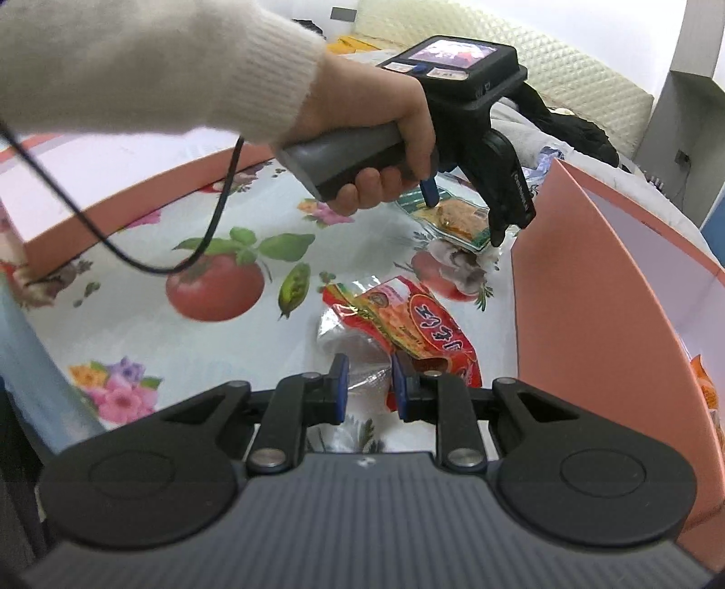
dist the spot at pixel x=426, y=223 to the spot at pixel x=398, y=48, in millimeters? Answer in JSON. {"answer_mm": 1748}
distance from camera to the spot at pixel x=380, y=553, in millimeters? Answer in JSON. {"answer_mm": 35}
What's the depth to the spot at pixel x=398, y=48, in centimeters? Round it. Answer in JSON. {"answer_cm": 156}
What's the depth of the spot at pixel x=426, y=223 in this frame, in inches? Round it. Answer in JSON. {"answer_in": 14}
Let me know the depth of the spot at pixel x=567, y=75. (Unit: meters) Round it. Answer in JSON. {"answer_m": 1.35}
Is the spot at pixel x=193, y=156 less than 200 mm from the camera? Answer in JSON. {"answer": false}
